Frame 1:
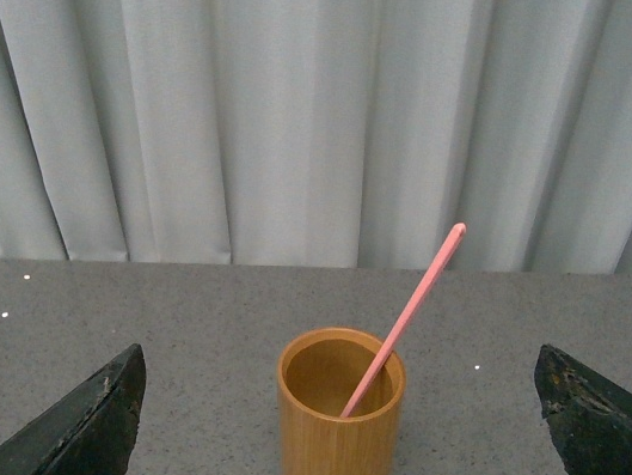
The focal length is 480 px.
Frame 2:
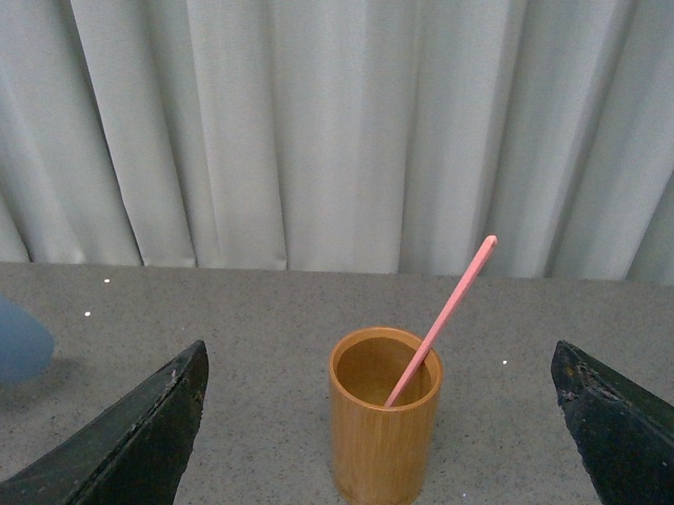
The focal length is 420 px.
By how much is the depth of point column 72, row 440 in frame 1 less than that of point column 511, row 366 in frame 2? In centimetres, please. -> 40.4
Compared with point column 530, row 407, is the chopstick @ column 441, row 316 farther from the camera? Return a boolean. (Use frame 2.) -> false
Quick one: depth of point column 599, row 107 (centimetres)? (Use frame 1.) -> 59.5
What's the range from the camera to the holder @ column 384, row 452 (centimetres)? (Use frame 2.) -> 29.5
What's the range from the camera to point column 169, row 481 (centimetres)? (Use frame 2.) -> 8.2
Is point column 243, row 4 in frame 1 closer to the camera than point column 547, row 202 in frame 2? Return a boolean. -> true
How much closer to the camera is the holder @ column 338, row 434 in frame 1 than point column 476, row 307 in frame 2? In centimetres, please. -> 28.7
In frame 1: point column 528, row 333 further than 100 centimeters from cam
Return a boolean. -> false
